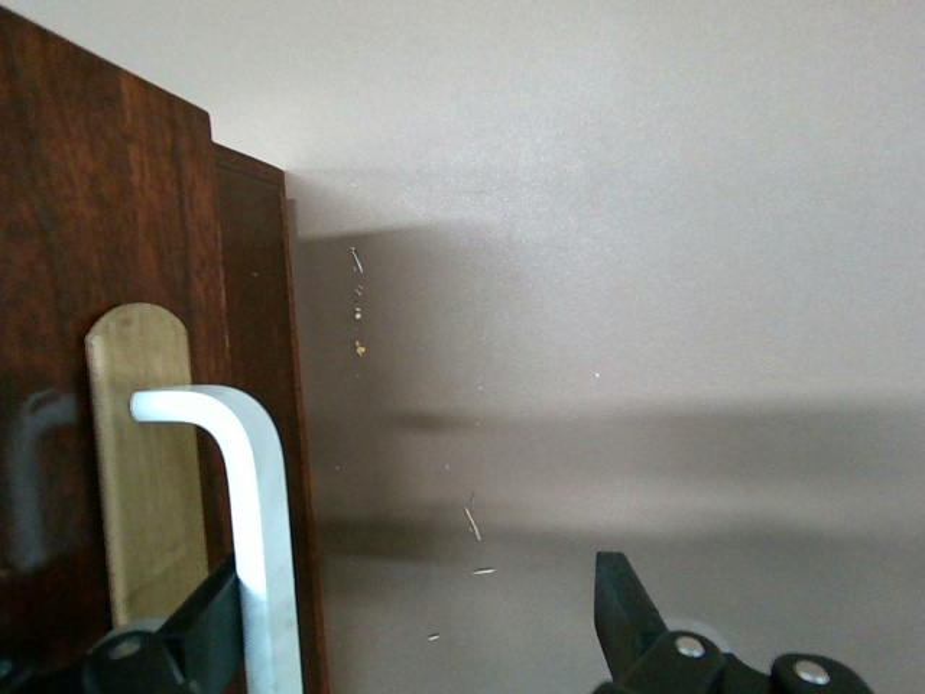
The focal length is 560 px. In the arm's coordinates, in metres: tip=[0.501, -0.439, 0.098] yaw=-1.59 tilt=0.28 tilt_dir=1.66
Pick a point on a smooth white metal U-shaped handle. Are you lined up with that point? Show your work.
Smooth white metal U-shaped handle: pixel (239, 422)
Where the gripper would land: (508, 456)
Gap right in the image ≈ -0.034 m
Gap up in the image ≈ 0.050 m
Image right, in the arm's axes = (cos(yaw), sin(yaw)) = (cos(-1.59), sin(-1.59)) = (-0.019, -1.000)
Image up, in the arm's axes = (-sin(yaw), cos(yaw)) = (1.000, -0.019)
Move = gap right · image right + gap up · image up = -0.034 · (-0.019, -1.000) + 0.050 · (1.000, -0.019) = (0.051, 0.033) m
Target = tip + move = (0.501, -0.439) + (0.051, 0.033) = (0.552, -0.406) m
Distance to move = √(0.051² + 0.033²) = 0.061 m
Lined up (within 0.02 m)? 0.061 ≥ 0.02, so no
